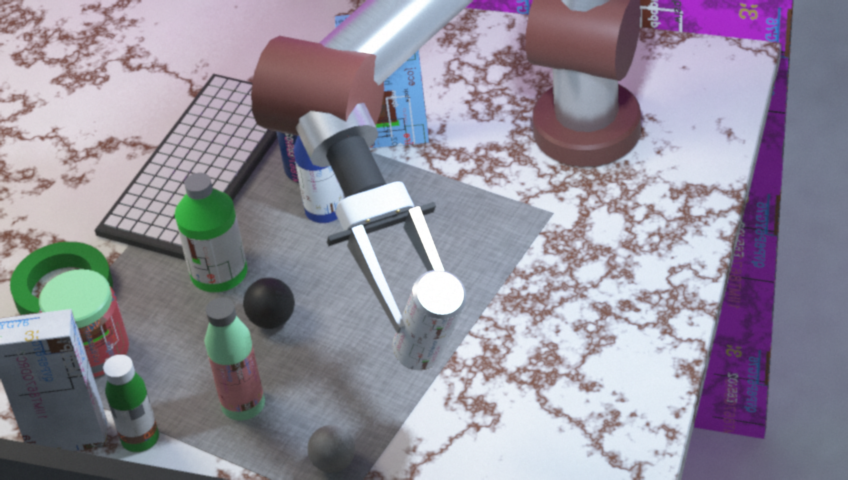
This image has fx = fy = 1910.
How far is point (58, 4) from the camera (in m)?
2.623
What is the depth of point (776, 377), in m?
3.089
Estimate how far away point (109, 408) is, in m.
2.102
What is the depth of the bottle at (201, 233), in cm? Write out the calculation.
Physical size ≈ 6.4 cm
Opposite edges: (181, 239), (237, 225)
Apparent size = √((237 − 181)² + (239 − 225)²) = 58 px
Distance from the camera = focal length × physical size ÷ apparent size = 1910 × 6.4 ÷ 58 = 210.8 cm
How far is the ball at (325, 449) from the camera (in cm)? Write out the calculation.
Physical size ≈ 4.9 cm
Opposite edges: (307, 449), (354, 449)
Apparent size = 354 − 307 = 47 px
Distance from the camera = focal length × physical size ÷ apparent size = 1910 × 4.9 ÷ 47 = 199.1 cm
